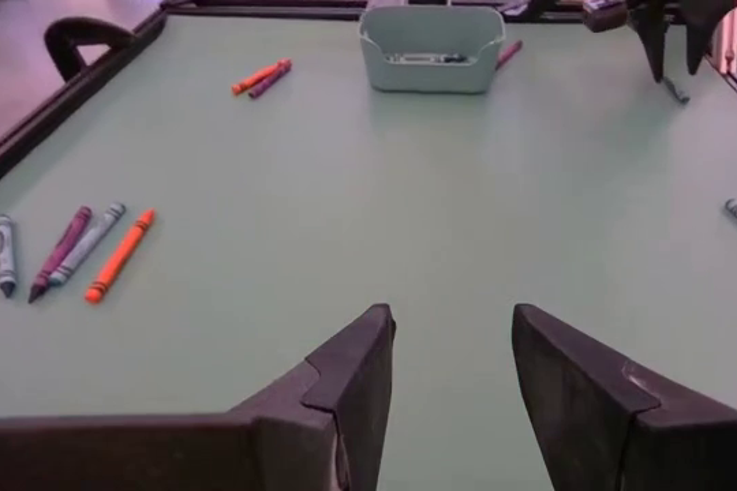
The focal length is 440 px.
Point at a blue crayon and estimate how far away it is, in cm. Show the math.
Pixel: (100, 229)
Opposite edges: (51, 286), (121, 203)
Span in pixels = √((121 - 51)² + (286 - 203)²) = 109 px
Physical span ≈ 7.8 cm
Distance from the camera = focal length · physical span / span in pixels = 440 · 7.8 / 109 = 31.5 cm
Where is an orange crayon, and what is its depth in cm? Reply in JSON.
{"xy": [109, 273], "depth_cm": 29.0}
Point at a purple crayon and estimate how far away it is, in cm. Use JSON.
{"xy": [70, 239], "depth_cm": 31.0}
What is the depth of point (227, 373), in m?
0.250
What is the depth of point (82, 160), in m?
0.387
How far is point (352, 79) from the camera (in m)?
0.507
